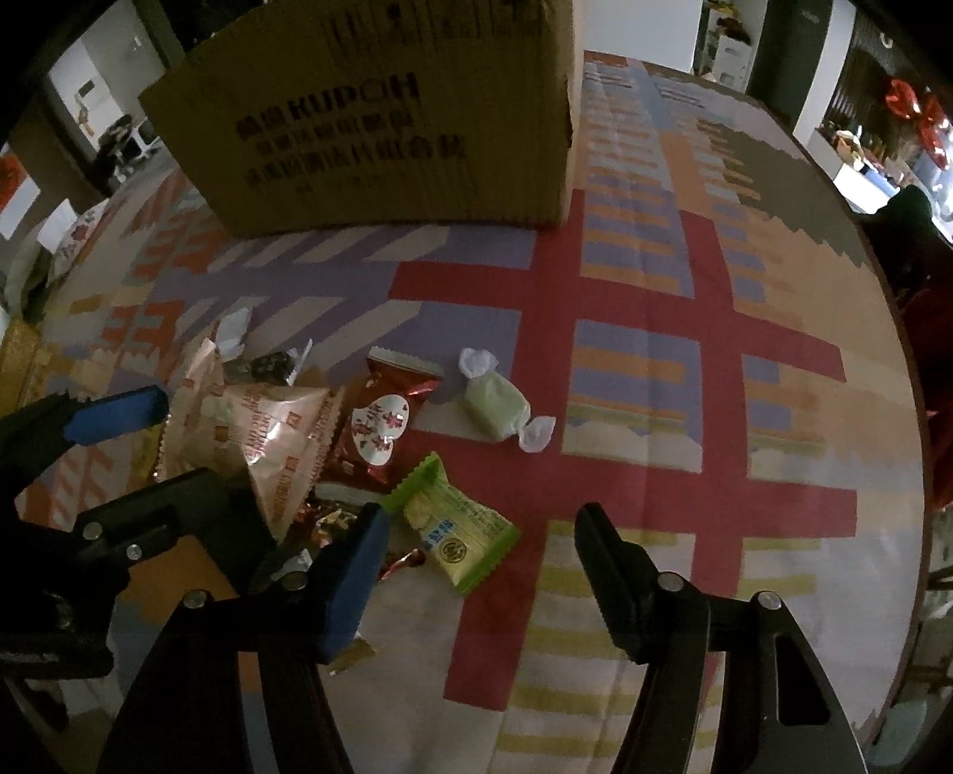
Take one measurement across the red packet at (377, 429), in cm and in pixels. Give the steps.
Actual size ~ 5.6 cm
Edge pixels: (352, 485), (410, 356)
Size in pixels = sqrt((410 - 352)**2 + (485 - 356)**2) = 141 px
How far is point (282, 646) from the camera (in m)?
0.054
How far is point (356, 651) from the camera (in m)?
0.115
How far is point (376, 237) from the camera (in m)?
0.191
